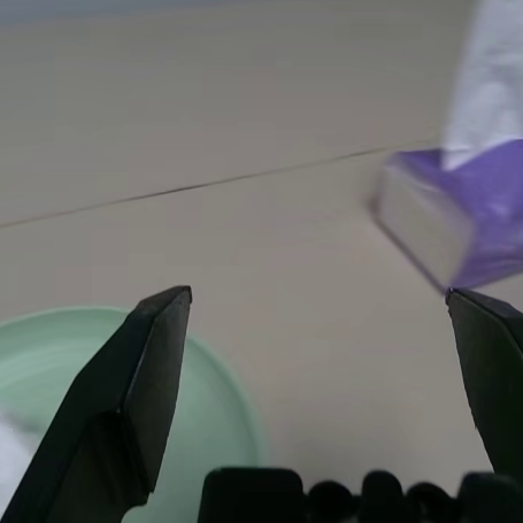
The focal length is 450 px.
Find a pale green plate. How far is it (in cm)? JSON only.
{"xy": [16, 367], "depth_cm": 23.3}
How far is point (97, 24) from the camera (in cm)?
71.7
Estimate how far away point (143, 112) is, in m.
0.488
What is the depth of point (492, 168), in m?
0.279
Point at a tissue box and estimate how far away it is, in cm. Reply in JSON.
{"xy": [520, 207], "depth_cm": 27.2}
